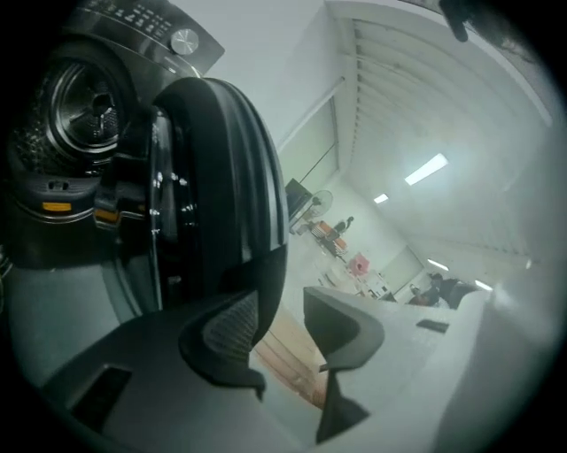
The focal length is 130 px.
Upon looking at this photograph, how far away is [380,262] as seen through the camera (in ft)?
15.60

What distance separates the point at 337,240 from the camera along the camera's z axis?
527.5cm

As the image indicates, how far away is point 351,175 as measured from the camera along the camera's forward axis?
5058mm

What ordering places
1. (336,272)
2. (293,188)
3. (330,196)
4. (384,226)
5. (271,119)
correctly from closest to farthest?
1. (271,119)
2. (293,188)
3. (336,272)
4. (330,196)
5. (384,226)

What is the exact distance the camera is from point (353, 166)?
4.21 metres

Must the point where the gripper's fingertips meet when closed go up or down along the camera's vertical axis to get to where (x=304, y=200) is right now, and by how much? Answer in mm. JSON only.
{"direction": "up", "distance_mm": 460}

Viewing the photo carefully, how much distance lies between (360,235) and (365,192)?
6.038 ft

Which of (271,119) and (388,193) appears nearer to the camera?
(271,119)

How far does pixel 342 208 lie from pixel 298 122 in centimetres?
452.1

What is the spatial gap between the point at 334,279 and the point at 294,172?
8.388 ft

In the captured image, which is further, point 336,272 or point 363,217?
point 363,217

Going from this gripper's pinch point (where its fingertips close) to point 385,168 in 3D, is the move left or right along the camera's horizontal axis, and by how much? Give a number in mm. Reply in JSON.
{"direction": "right", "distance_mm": 2636}

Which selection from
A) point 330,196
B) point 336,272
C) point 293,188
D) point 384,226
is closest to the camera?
point 293,188

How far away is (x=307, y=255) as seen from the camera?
316.2 centimetres

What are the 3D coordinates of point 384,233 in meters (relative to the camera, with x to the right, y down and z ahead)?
(4.286, 0.443, 4.740)

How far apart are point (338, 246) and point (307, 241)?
6.337ft

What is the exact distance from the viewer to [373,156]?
2.81 metres

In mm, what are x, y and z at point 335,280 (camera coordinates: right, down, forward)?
(1196, 1305, 2721)

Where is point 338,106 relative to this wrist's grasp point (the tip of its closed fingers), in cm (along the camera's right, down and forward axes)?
(103.3, -216.7, 175.6)

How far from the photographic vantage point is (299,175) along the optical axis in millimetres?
3194

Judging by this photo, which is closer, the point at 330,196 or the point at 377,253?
the point at 330,196

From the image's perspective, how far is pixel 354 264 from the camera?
14.654ft

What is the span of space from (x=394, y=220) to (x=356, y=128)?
13.736ft

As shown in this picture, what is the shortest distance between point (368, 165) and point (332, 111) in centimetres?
210.2

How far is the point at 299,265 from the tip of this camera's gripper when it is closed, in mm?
2435

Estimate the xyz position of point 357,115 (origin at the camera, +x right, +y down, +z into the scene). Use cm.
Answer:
(152.8, -216.3, 204.8)

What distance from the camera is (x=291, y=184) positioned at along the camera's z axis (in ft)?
7.76
